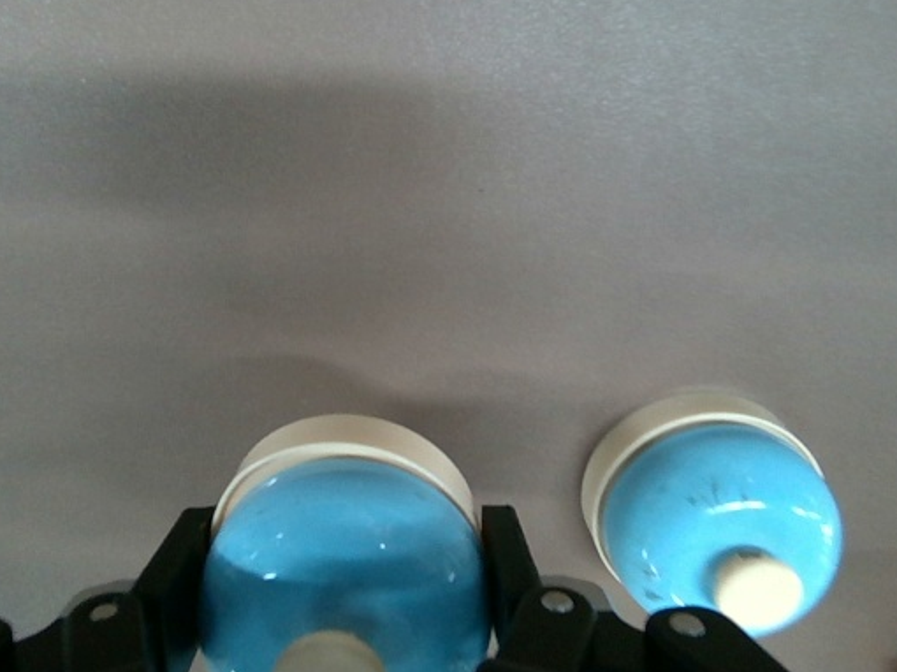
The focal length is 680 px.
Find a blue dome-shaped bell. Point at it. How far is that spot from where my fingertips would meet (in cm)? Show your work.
Where the fingertips would meet: at (348, 535), depth ~ 16.4 cm
Blue dome-shaped bell: at (336, 542), depth ~ 12.1 cm
Forward = object depth - fingertip depth = 12.1 - 16.4 = -4.3 cm
Right of the fingertips ~ 0.1 cm
Down from the fingertips ~ -1.4 cm
Distance = sqrt(forward**2 + right**2 + down**2) = sqrt((-4.3)**2 + 0.1**2 + (-1.4)**2) = 4.5 cm
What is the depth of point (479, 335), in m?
0.185
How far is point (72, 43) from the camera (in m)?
0.170
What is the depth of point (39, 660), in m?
0.106
